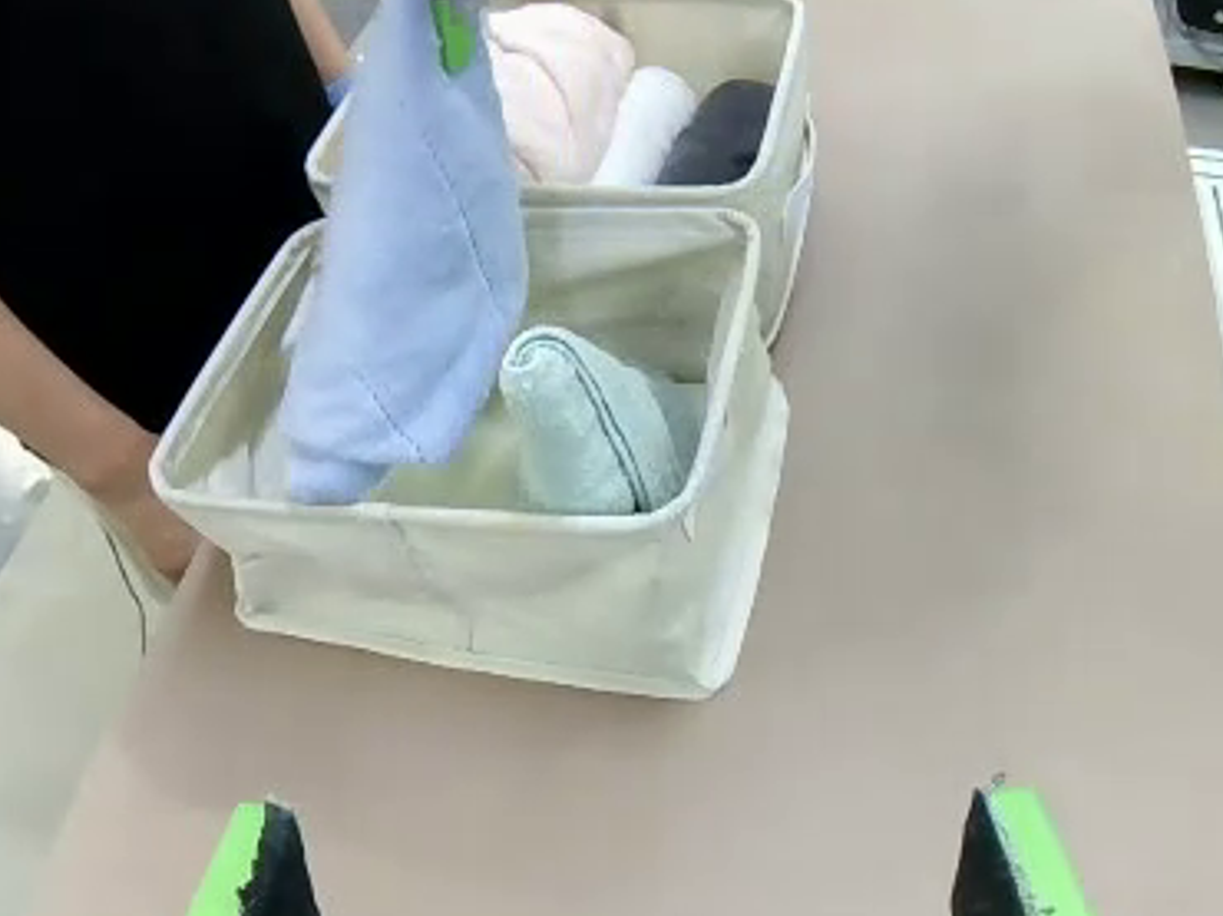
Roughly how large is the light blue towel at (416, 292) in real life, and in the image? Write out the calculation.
Actual span ~ 22.0 cm
Edges: (372, 490), (479, 9)
Span in pixels = sqrt((479 - 372)**2 + (490 - 9)**2) = 493 px
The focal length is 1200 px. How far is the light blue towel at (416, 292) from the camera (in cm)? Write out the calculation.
Depth = focal length * actual span / span in pixels = 1200 * 22.0 / 493 = 53.5 cm
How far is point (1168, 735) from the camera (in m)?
0.53
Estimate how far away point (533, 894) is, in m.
0.53
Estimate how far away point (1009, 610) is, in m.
0.59
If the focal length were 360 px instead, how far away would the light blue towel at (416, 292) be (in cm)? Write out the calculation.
Depth = focal length * actual span / span in pixels = 360 * 22.0 / 493 = 16.1 cm
